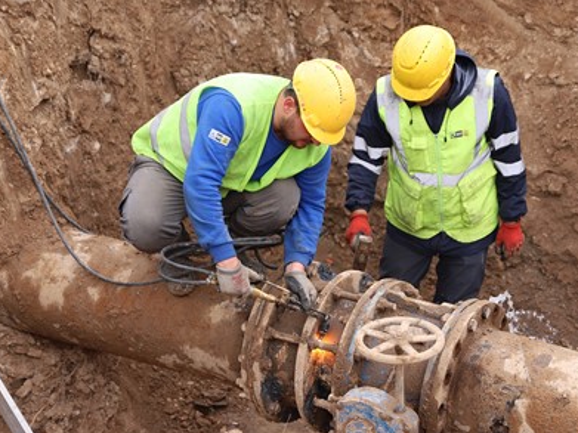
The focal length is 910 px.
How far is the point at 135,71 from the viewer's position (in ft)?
17.2

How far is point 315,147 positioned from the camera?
397 centimetres

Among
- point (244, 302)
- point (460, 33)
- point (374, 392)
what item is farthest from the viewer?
point (460, 33)

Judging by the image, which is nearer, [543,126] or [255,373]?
[255,373]

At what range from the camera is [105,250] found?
14.0 ft

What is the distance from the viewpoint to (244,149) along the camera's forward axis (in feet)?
12.5

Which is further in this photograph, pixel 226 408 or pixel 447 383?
pixel 226 408

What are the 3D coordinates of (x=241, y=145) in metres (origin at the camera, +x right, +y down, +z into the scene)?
(-0.20, -0.29, 3.80)

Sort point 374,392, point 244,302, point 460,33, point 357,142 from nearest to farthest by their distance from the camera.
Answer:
point 374,392, point 244,302, point 357,142, point 460,33

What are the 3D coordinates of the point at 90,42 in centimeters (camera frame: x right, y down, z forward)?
(-105, -93, 492)

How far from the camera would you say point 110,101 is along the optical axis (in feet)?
16.7

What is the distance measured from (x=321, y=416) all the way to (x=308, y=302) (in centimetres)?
45

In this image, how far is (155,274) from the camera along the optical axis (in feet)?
13.4

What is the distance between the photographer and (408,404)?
331 centimetres

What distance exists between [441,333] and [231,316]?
99cm

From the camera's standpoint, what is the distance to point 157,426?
203 inches

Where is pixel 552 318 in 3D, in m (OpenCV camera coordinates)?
(1.70, 0.66, 5.83)

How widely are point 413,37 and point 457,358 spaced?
5.47 ft

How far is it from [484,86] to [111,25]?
2.04 meters

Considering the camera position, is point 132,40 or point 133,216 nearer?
point 133,216

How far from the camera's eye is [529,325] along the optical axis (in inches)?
231

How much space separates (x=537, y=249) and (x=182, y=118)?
282 cm

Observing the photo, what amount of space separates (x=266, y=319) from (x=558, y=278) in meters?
2.81
